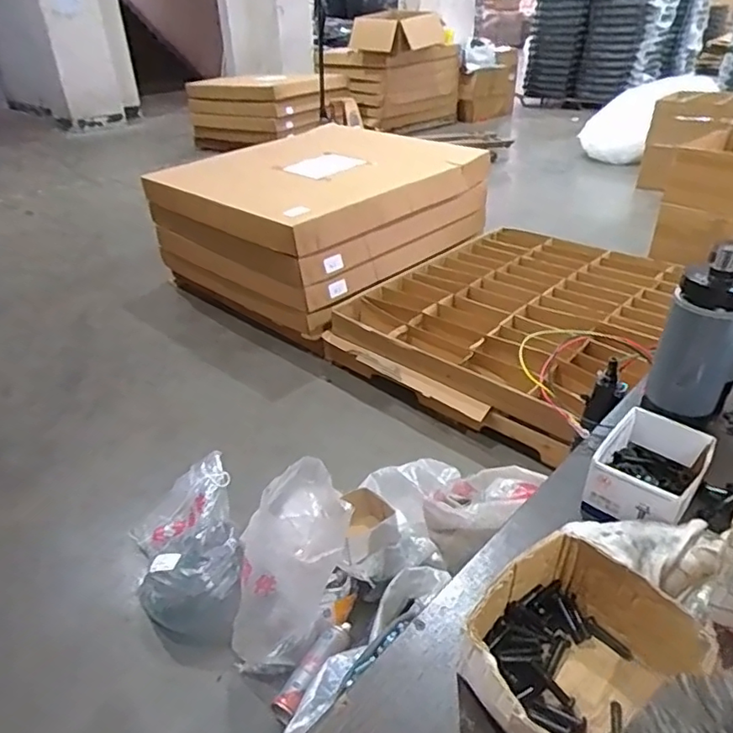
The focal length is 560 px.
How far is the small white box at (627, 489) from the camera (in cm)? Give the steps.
Edge pixels: (641, 407), (597, 520)
True span ≈ 12.5 cm
Span in the image = sqrt((641 - 597)^2 + (520 - 407)^2) = 121 px
Depth = focal length * true span / span in the image = 560 * 12.5 / 121 = 57.9 cm
